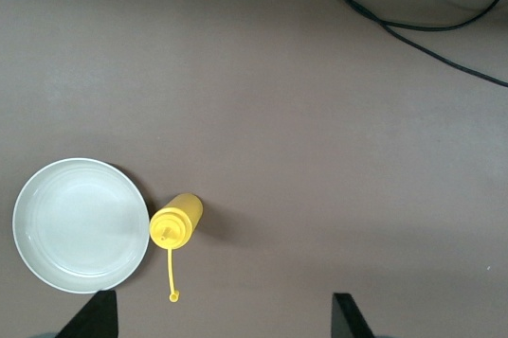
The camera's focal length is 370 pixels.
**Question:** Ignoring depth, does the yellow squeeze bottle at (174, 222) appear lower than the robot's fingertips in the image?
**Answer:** No.

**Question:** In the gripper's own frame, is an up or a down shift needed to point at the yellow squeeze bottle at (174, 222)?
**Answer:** Down.

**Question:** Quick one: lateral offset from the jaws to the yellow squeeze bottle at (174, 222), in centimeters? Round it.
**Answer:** Left by 7 centimeters.

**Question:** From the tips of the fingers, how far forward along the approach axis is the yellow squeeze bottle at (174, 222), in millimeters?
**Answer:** 233 millimeters.

